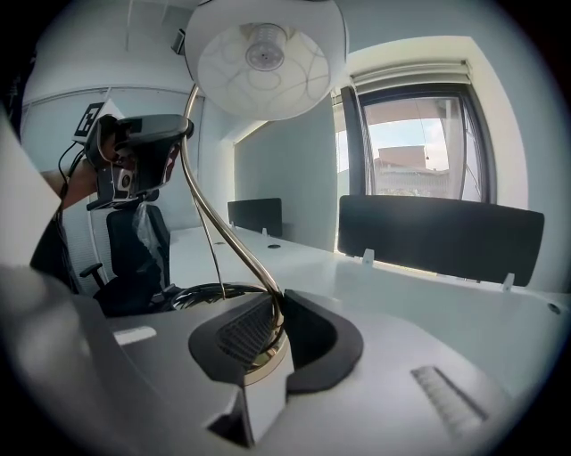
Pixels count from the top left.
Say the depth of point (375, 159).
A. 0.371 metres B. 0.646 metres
B

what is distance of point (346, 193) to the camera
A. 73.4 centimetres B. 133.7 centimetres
A

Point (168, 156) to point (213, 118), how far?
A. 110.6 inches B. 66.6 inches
B

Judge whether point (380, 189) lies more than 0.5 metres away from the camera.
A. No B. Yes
B

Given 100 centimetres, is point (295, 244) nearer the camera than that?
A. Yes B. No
A

